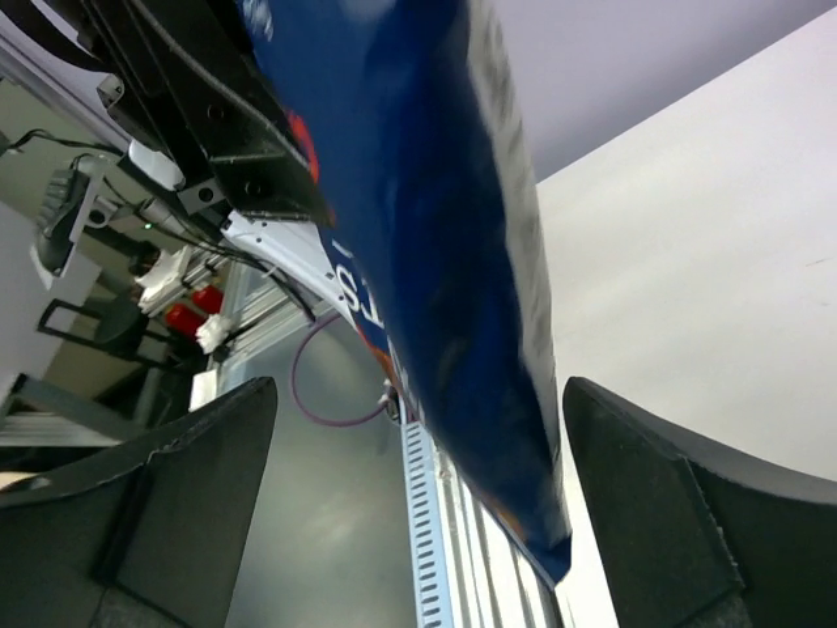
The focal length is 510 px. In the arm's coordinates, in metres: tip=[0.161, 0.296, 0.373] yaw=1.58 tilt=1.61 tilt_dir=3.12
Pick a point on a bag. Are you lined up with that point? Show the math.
Bag: pixel (428, 166)
Where the gripper would land if lowered vertically: (689, 627)
Offset right in the image ≈ 0.047 m, after correcting for the viewing angle (in raw pixels, the point is left of the landing spot)
Offset up in the image ≈ -0.018 m, after correcting for the viewing angle (in raw pixels, the point is above the landing spot)
Image right, in the arm's axes = (cos(yaw), sin(yaw)) = (cos(1.58), sin(1.58)) = (-0.009, 1.000)
Image up, in the arm's axes = (-sin(yaw), cos(yaw)) = (-1.000, -0.009)
Move = offset right × image right + offset up × image up = 0.047 × (-0.009, 1.000) + (-0.018) × (-1.000, -0.009) = (0.018, 0.047) m
Target = tip + move = (0.161, 0.296) + (0.018, 0.047) = (0.179, 0.343) m
Distance to move = √(0.018² + 0.047²) = 0.050 m
Lined up (within 0.02 m)? 0.050 ≥ 0.02, so no
